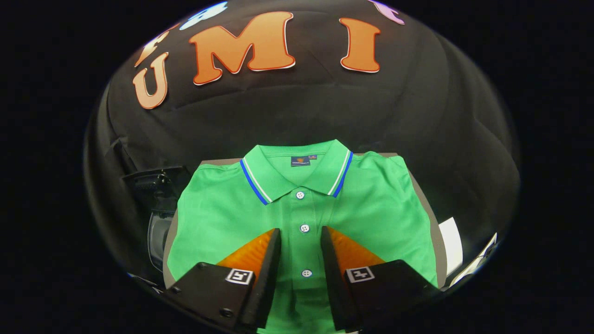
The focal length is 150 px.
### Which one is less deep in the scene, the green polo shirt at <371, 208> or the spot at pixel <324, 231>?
spot at pixel <324, 231>

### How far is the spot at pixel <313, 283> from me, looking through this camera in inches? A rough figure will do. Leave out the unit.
4

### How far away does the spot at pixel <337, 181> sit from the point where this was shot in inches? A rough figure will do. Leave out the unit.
8

